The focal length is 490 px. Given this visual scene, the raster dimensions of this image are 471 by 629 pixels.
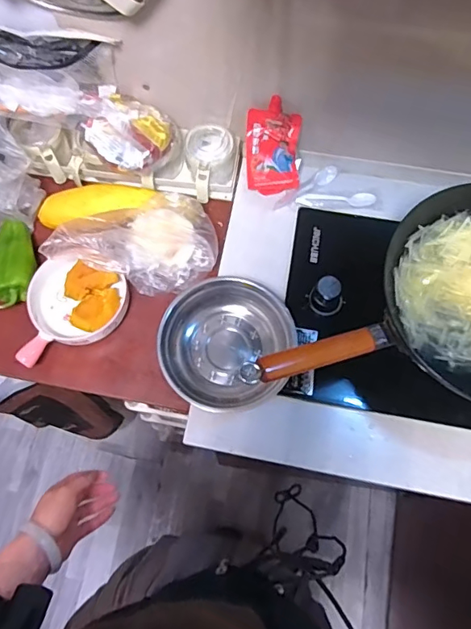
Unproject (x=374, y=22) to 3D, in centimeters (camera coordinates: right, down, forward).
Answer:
(23.2, -48.6, 78.9)

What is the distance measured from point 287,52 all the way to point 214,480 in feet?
3.580

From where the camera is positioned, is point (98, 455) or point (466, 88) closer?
point (466, 88)

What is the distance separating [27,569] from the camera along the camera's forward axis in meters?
0.514

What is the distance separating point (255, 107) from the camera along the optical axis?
0.744m

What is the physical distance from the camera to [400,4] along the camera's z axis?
30.44 inches

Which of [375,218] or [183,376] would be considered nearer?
[183,376]

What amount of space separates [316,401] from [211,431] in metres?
0.159

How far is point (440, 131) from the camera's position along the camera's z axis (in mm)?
868

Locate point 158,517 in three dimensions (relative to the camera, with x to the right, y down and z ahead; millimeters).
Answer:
(-210, 547, 1364)

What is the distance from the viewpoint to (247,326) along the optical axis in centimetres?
75.7

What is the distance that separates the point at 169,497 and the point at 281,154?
38.83 inches

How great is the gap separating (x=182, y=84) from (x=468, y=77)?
48.8cm

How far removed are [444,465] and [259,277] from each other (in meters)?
0.383

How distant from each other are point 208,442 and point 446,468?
33.4 cm

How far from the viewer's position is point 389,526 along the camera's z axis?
1.347m

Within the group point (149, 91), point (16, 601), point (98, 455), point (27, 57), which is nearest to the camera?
point (16, 601)

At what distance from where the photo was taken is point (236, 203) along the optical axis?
0.849 meters

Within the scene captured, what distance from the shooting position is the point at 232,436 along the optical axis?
72.0 centimetres

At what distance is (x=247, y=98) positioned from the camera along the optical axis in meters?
0.745

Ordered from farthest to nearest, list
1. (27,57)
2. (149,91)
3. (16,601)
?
1. (149,91)
2. (27,57)
3. (16,601)

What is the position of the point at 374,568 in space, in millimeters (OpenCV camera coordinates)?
(355, 647, 1323)
